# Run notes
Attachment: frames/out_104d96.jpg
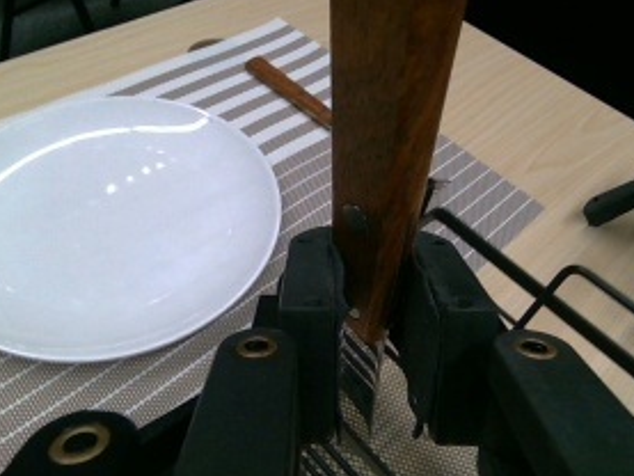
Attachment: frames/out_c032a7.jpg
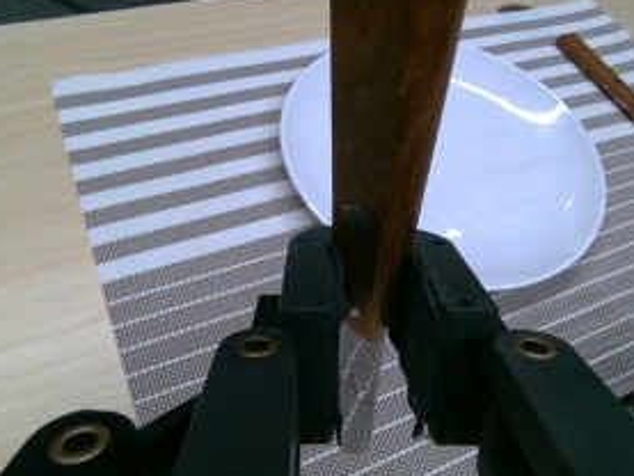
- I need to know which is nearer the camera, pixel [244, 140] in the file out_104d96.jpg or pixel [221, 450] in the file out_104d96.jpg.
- pixel [221, 450] in the file out_104d96.jpg
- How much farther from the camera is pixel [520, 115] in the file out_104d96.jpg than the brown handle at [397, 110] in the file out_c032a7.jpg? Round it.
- 36 centimetres
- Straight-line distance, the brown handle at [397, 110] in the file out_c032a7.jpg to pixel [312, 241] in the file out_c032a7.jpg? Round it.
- around 4 centimetres
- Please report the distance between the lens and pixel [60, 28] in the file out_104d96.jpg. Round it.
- around 150 centimetres
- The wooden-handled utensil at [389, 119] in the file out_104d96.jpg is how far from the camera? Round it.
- around 7 centimetres
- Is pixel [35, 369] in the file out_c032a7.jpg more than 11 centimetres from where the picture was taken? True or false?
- true
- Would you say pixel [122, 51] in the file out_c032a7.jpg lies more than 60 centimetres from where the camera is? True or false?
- false
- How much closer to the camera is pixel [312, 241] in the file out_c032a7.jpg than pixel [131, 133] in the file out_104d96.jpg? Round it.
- 25 centimetres
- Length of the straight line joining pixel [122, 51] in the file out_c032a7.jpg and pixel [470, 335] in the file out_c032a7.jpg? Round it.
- around 33 centimetres
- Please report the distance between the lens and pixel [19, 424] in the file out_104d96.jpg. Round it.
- around 23 centimetres
